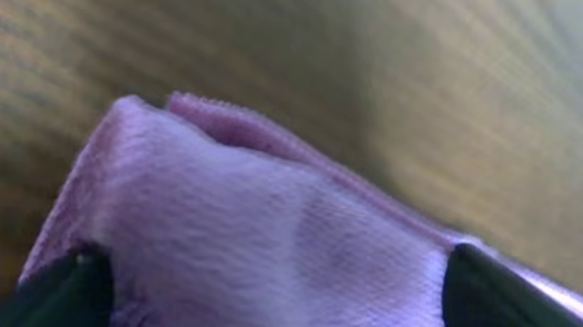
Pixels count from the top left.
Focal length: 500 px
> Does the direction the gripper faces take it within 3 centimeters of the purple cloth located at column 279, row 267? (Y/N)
Y.
